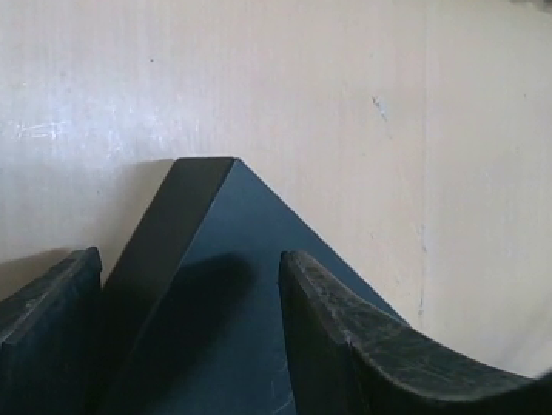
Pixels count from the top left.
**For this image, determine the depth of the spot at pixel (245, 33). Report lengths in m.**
~0.183 m

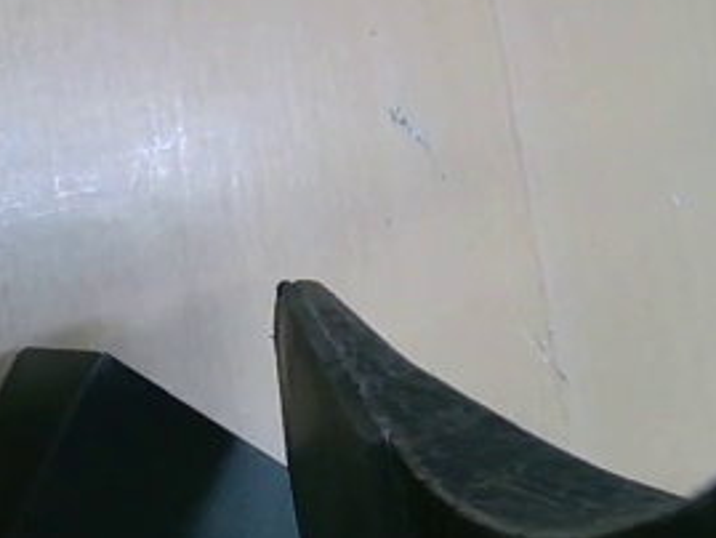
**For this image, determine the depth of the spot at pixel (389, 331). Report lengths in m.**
~0.202 m

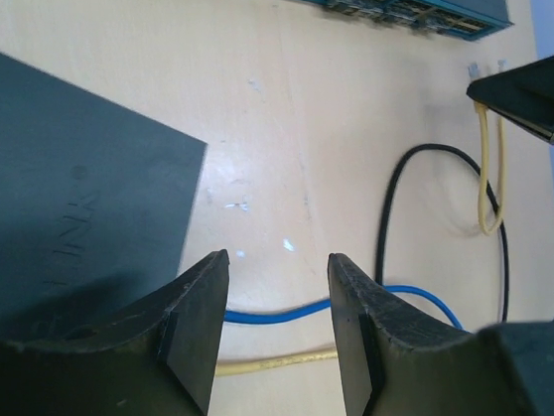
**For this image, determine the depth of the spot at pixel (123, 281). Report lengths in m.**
~0.171 m

